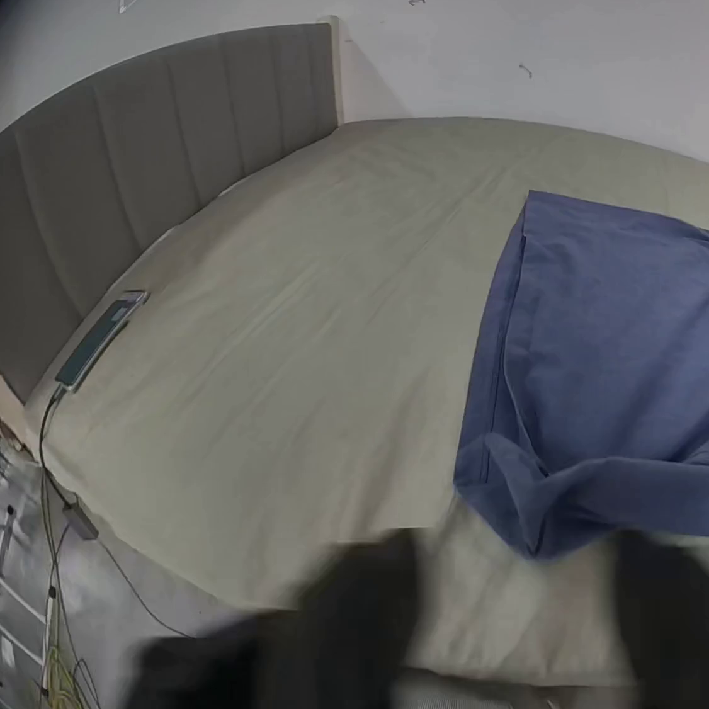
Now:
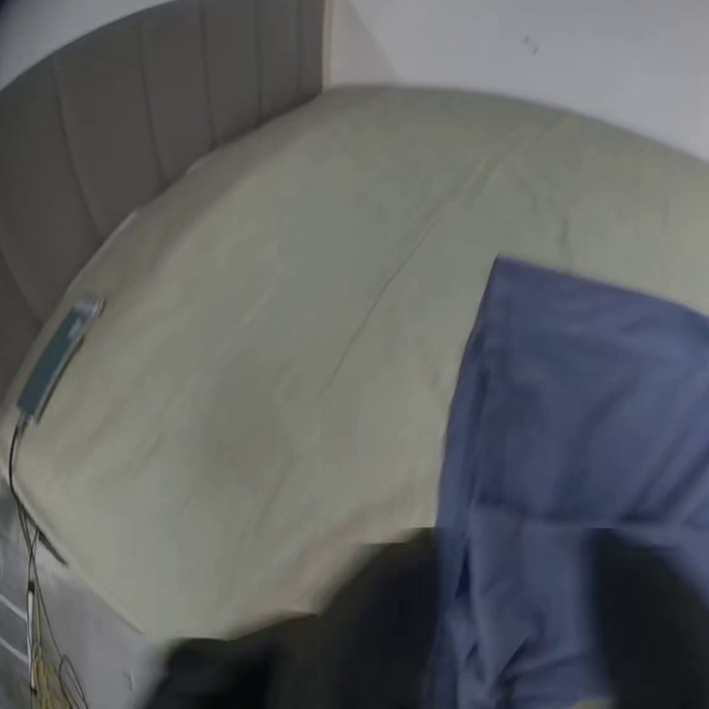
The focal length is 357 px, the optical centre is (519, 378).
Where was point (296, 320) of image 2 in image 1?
[336, 287]
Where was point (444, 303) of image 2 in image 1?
[470, 269]
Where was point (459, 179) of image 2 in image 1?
[474, 182]
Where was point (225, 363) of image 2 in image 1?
[268, 323]
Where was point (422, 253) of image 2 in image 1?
[446, 235]
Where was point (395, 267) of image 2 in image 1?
[423, 245]
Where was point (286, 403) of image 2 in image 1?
[327, 347]
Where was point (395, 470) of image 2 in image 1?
[430, 392]
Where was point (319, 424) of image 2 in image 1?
[358, 360]
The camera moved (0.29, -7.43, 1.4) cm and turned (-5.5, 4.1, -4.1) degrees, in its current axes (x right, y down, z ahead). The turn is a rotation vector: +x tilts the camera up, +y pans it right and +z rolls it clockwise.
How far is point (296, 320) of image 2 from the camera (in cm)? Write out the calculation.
In image 1: (336, 287)
Lens distortion: too large to triangulate
Depth: about 25.5 cm
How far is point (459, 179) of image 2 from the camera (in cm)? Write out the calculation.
In image 1: (474, 182)
Lens distortion: too large to triangulate
Depth: about 43.3 cm
